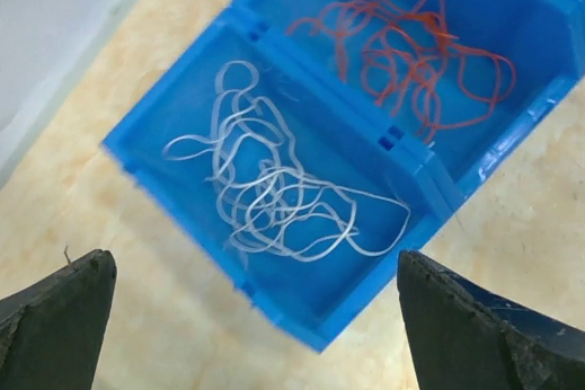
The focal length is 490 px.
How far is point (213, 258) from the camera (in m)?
0.357
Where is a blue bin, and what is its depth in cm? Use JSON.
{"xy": [310, 294], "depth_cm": 44.2}
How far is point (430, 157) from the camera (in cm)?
33.3
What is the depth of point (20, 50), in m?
0.516
